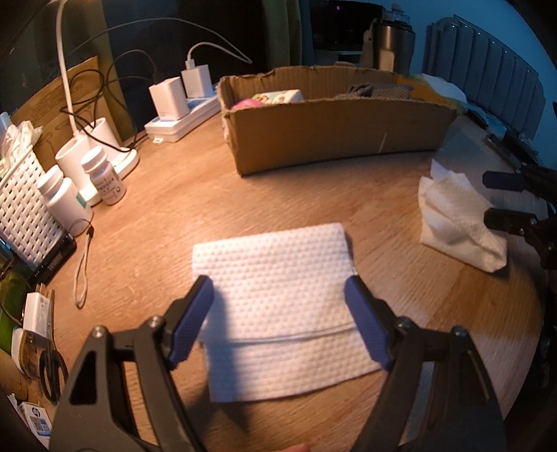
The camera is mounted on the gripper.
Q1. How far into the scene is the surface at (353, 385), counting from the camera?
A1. About 9 centimetres

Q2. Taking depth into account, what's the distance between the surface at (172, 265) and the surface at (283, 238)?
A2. About 8 centimetres

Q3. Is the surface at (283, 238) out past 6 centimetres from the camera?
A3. Yes

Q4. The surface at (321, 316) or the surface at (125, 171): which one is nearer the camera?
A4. The surface at (321, 316)

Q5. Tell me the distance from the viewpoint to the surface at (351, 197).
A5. About 17 centimetres

